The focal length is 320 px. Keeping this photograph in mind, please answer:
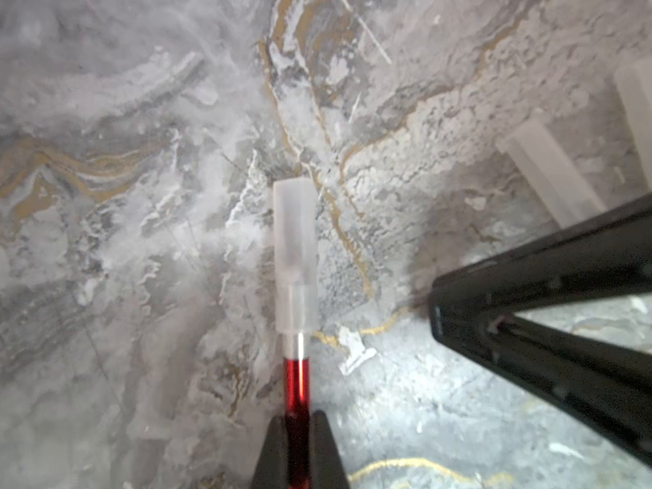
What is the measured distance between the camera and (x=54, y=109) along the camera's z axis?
82mm

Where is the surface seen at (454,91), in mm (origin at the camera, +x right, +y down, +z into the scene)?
(40, -46, 106)

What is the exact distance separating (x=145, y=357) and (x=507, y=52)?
0.144 m

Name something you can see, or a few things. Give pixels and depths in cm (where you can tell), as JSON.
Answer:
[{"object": "whitish cap", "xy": [294, 250]}, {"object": "red knife", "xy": [298, 378], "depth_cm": 9.3}]

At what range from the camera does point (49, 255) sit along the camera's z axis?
83 mm

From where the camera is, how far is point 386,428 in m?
0.103

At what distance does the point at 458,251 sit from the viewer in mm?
107

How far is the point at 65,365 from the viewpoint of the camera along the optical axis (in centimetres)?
8.4

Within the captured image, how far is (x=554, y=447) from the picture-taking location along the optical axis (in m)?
0.115

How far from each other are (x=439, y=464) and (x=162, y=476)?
0.086 meters

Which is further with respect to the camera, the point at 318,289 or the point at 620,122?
the point at 620,122

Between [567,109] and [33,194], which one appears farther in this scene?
[567,109]

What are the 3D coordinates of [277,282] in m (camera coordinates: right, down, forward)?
(-0.015, 0.011, 0.094)

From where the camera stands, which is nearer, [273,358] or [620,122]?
[273,358]

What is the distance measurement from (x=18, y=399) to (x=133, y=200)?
6.1 centimetres

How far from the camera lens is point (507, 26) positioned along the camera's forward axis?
109 millimetres

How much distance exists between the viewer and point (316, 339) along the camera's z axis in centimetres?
9.8
